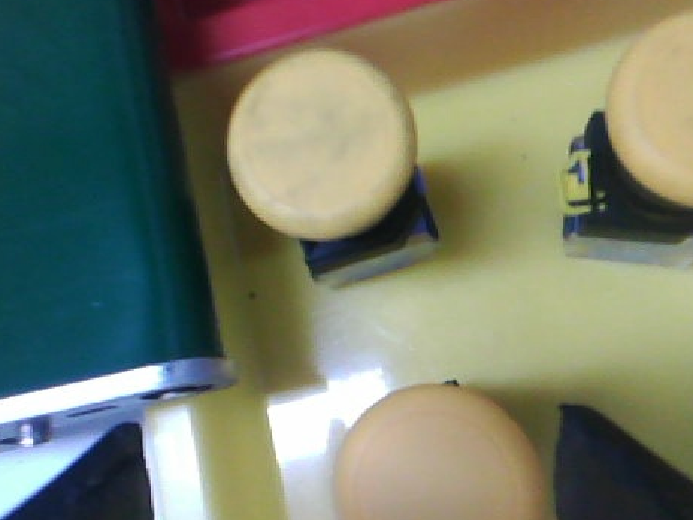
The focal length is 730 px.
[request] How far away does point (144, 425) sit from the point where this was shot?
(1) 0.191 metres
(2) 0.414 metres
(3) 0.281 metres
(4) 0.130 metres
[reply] (1)
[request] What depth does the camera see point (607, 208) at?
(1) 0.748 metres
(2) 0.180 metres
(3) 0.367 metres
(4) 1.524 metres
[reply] (2)
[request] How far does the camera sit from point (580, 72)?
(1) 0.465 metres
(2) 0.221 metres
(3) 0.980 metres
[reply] (2)
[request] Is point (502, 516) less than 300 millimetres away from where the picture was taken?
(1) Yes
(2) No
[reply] (1)
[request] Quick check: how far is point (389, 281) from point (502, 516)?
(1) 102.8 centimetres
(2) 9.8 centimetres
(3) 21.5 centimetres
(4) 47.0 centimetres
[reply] (2)
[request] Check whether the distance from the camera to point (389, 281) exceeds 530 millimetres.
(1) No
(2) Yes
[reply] (1)
